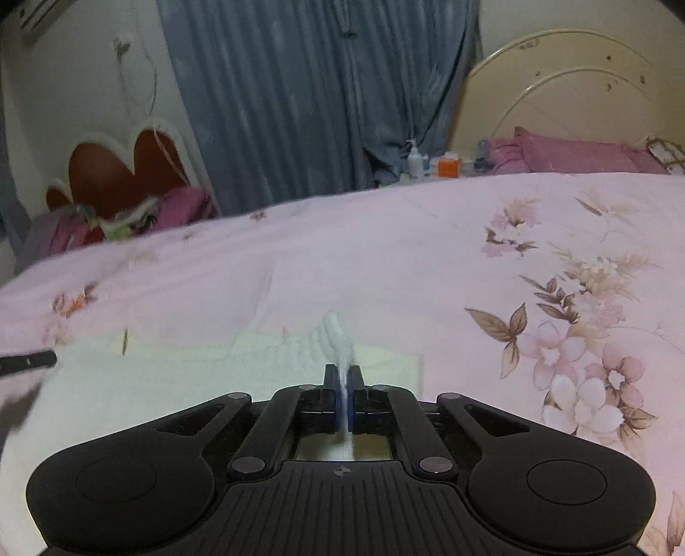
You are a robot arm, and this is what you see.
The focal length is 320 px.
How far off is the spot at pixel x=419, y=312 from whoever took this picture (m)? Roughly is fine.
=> 0.24 m
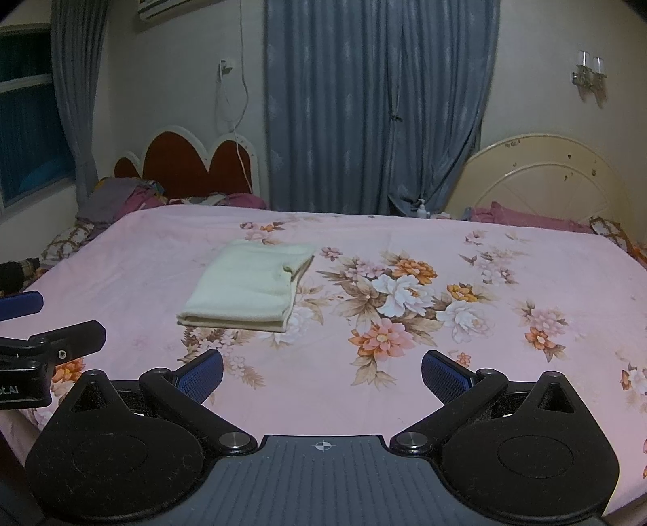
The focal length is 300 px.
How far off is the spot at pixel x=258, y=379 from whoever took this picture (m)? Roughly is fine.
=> 0.35 m
